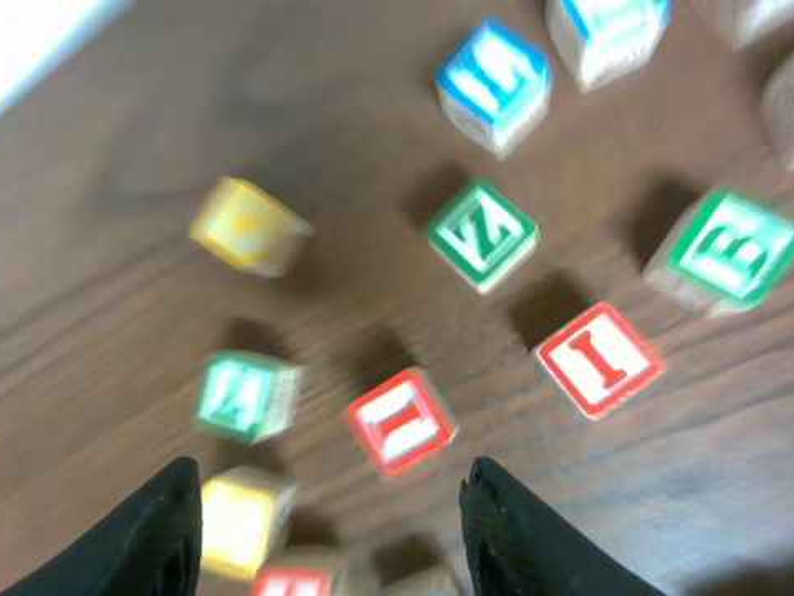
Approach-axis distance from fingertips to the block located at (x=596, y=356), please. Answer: about 8.4 cm
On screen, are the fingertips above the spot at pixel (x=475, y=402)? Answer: no
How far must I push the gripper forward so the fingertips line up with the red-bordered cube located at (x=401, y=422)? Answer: about 8.7 cm
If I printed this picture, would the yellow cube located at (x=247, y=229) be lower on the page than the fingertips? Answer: no
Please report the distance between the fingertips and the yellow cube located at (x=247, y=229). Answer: about 14.8 cm
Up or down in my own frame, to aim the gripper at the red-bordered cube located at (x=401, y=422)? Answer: down
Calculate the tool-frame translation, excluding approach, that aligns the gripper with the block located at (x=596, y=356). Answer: 9.2 cm right, 2.5 cm down
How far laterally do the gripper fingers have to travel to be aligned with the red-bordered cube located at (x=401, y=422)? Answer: 2.8 cm right
